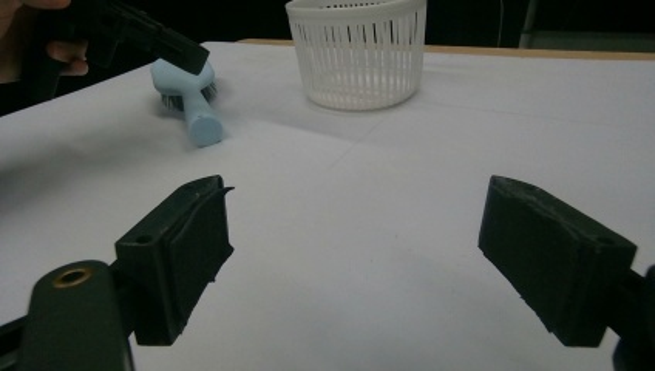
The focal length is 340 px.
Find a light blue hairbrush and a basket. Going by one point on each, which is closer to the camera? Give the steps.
Light blue hairbrush: pixel (187, 90), depth ≈ 36.6 cm
Basket: pixel (357, 37), depth ≈ 27.9 cm
Compare the depths: 27.9 < 36.6
Closer to the camera: basket
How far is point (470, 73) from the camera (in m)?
0.372
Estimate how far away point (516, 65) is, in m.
0.374
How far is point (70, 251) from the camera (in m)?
0.221
